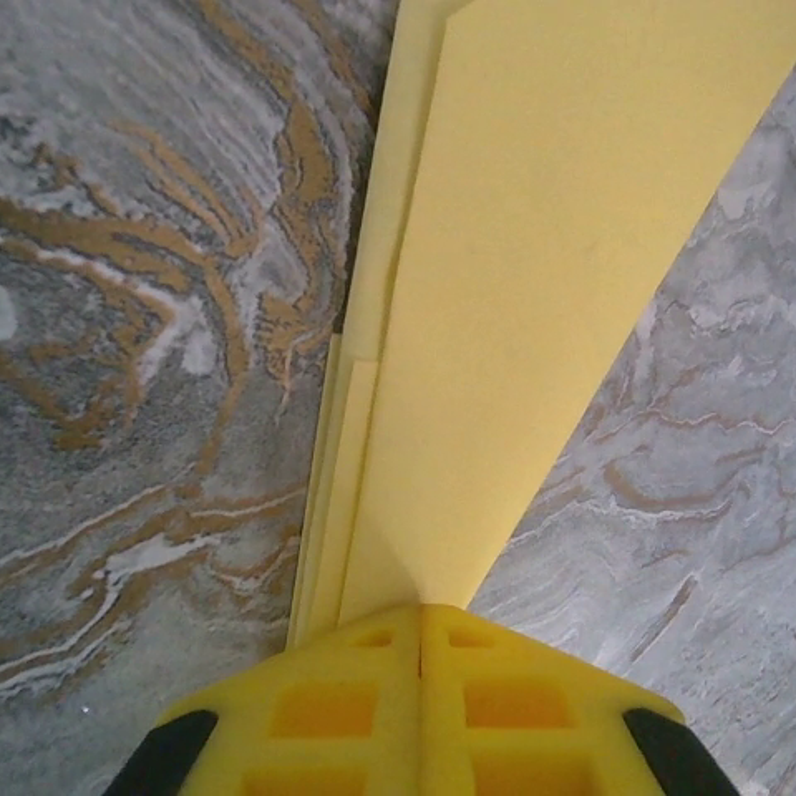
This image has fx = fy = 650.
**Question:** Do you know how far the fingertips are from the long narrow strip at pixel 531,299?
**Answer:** 5.1 centimeters

